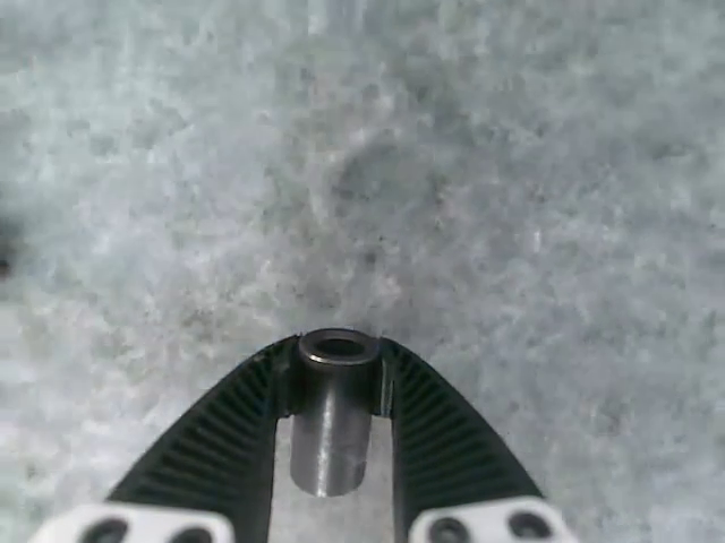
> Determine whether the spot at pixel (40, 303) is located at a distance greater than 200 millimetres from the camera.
no
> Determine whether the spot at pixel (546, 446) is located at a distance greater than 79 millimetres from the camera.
yes
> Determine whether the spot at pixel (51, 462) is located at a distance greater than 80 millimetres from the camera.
yes
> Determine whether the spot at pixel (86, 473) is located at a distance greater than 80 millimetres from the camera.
yes
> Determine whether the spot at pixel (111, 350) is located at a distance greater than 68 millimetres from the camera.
yes
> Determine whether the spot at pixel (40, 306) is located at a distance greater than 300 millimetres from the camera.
no
